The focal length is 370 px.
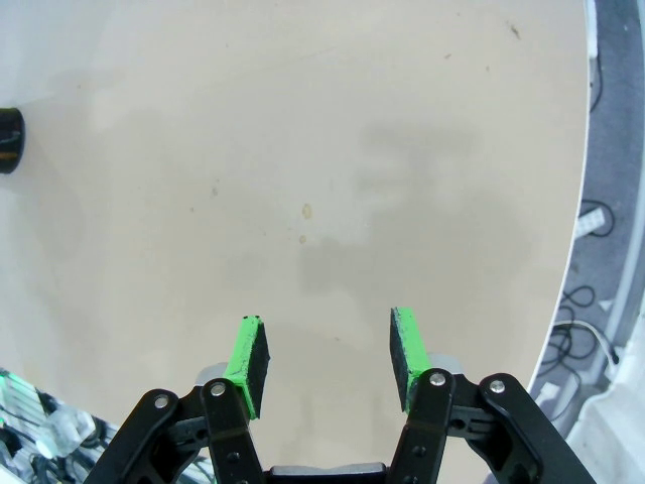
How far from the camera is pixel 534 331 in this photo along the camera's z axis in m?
0.285

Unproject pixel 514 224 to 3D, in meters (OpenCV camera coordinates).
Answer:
(0.155, -0.020, 0.268)

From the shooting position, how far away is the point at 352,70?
256 mm

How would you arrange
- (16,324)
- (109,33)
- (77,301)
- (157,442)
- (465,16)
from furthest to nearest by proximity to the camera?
(16,324) > (77,301) > (109,33) > (465,16) > (157,442)

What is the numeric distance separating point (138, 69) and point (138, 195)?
11.7 cm

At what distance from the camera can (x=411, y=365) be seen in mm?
110

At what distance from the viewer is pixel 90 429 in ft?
1.758

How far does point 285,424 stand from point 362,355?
0.363 feet

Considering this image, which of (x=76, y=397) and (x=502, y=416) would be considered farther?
(x=76, y=397)

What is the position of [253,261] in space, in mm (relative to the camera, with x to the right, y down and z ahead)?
(-58, 10, 297)

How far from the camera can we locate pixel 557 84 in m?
0.237

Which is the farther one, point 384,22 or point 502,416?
point 384,22

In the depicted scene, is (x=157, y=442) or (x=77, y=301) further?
(x=77, y=301)

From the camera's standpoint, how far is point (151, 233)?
0.993 feet

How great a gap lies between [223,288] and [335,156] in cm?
14.6

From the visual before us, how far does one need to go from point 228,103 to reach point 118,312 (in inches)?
9.06

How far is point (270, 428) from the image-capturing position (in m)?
0.335

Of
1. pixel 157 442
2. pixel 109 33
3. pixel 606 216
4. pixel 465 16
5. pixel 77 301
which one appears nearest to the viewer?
pixel 157 442

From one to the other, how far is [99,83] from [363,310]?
326 millimetres

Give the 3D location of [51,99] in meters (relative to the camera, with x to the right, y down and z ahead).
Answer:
(-0.289, -0.159, 0.286)

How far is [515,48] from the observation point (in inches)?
9.27

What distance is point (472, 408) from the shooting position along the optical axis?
3.72 inches

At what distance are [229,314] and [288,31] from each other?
0.799 feet
